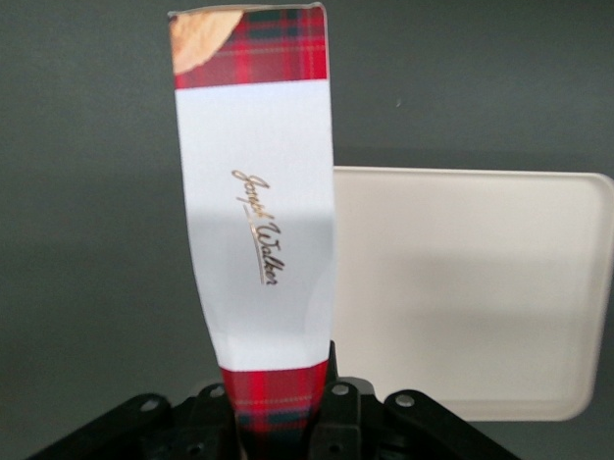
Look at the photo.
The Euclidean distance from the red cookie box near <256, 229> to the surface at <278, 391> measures 4.7 centimeters.
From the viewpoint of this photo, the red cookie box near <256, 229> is 10.1 centimeters away.
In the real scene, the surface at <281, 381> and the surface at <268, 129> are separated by 7.0 centimeters, point to point.
